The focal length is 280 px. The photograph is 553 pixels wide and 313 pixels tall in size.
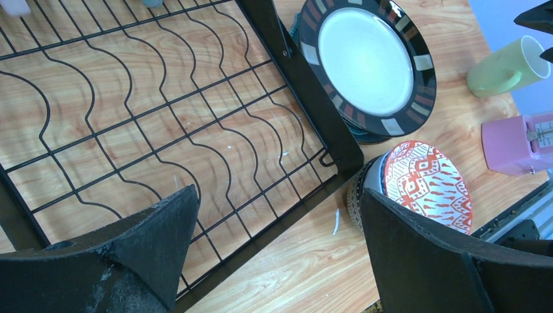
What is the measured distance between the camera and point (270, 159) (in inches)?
13.28

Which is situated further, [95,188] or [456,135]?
[456,135]

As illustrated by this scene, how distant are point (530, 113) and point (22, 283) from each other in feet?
2.851

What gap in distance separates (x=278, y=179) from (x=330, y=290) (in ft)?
0.471

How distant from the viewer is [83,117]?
267 mm

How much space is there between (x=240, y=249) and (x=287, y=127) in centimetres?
15.7

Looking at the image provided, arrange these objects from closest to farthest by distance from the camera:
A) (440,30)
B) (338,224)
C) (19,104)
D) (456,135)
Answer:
(19,104) < (338,224) < (456,135) < (440,30)

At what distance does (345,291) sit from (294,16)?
37.7 centimetres

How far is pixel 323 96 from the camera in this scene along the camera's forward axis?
31.4 cm

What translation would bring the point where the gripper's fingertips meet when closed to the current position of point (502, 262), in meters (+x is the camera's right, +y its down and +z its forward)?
(0.045, 0.003, -0.094)

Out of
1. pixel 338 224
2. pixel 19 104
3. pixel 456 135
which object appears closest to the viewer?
pixel 19 104

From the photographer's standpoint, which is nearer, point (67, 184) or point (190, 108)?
point (67, 184)

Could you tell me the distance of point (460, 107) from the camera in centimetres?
52.3

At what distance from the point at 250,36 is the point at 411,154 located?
0.815ft

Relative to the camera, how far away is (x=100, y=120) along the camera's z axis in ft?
0.893

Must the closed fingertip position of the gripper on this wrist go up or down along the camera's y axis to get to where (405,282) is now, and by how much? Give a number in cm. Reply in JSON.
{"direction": "down", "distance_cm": 2.5}

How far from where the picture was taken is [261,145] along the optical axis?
1.104 ft

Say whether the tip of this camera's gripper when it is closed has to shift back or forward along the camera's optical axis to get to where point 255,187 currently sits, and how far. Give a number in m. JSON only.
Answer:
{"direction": "forward", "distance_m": 0.172}

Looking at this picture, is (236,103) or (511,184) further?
(511,184)

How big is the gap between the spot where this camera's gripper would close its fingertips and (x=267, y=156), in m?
0.189

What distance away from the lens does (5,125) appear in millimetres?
241

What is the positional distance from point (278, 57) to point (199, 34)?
9.8 centimetres

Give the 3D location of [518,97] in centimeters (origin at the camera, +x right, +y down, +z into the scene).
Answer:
(55.5, -14.5, 65.4)

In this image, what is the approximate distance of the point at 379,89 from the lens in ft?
1.251

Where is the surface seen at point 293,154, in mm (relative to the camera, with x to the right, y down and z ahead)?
(15, -5, 352)

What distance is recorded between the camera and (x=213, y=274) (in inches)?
10.81

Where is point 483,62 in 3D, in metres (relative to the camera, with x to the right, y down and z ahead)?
(0.379, -0.182, 0.523)
